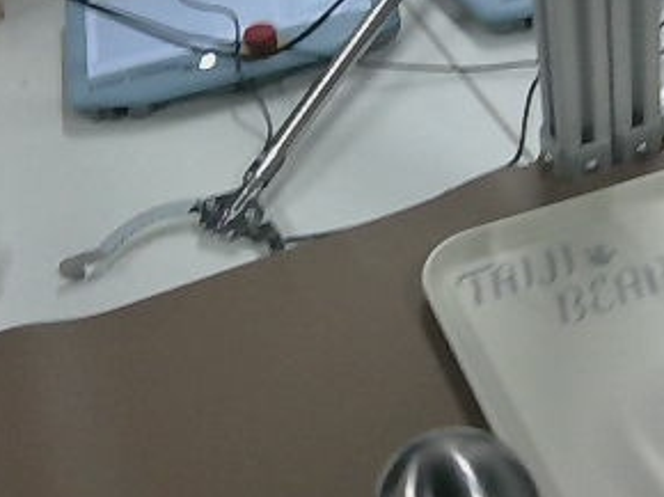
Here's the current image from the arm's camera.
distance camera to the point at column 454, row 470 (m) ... 0.151
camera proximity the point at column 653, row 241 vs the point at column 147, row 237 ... point at column 653, row 241
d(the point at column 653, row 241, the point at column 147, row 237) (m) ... 0.392
